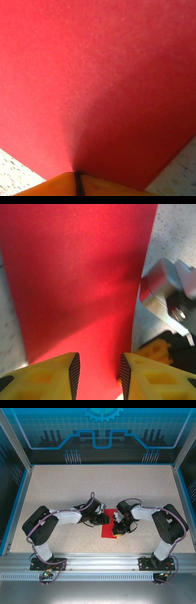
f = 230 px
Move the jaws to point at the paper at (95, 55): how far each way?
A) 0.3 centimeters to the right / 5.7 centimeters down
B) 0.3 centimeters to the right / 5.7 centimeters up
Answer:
B
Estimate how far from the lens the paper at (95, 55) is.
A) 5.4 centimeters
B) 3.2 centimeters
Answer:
A
